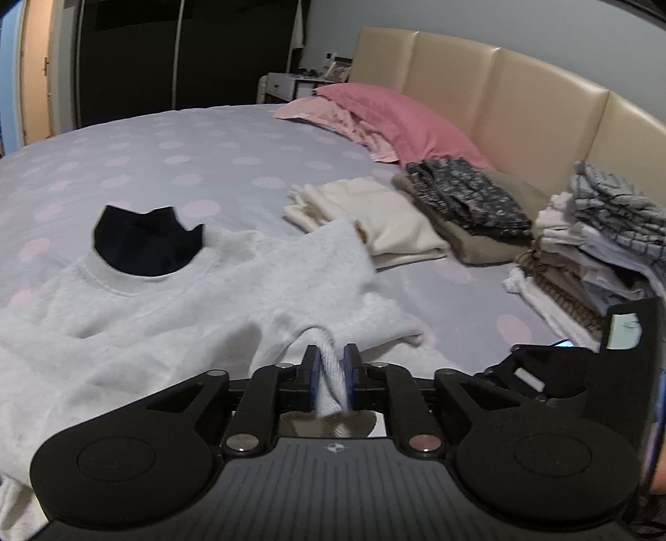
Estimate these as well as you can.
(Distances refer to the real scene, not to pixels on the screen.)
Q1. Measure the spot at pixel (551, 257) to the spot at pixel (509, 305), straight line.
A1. 4.3 inches.

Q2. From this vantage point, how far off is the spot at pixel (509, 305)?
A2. 17.8 inches.

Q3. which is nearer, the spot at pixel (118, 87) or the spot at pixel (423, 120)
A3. The spot at pixel (423, 120).

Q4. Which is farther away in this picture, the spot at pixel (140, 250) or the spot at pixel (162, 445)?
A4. The spot at pixel (140, 250).

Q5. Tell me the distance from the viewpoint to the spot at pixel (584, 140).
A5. 24.0 inches.

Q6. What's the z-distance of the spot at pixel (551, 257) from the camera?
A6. 16.8 inches.

